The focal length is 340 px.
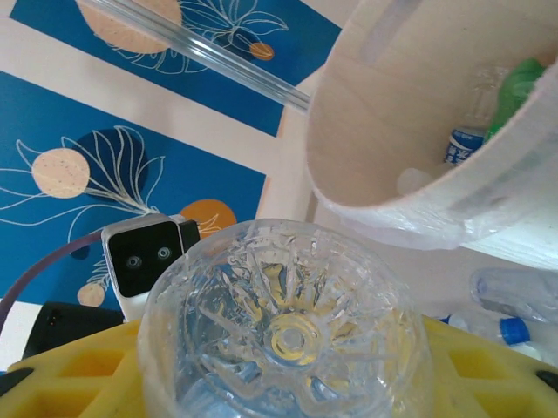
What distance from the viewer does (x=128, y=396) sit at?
61mm

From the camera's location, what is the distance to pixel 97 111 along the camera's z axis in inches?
28.58

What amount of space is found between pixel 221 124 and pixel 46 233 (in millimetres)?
451

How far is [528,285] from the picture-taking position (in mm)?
364

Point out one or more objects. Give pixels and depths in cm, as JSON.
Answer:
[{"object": "green bottle", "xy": [523, 83], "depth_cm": 31.1}, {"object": "white bin", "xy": [391, 113], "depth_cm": 41.1}, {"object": "blue label", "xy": [466, 144], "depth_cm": 39.2}]

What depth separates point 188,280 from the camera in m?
0.076

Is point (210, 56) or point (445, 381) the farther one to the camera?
point (210, 56)

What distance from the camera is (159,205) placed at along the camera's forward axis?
771 millimetres

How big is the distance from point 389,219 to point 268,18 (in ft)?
2.054

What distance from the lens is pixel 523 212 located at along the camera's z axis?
0.215 m

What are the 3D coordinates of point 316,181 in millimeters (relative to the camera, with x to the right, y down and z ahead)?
(36, -26, 323)

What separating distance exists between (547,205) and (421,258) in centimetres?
34.6

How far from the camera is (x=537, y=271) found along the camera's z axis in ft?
1.199

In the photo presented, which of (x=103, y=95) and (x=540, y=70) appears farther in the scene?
(x=103, y=95)

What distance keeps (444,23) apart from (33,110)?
2.401 feet

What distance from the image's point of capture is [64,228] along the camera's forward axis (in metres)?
0.681

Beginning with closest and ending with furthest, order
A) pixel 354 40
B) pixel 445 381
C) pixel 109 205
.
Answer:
pixel 445 381
pixel 354 40
pixel 109 205

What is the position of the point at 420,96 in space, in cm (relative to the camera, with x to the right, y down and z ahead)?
(17.3, -13.6, 41.1)
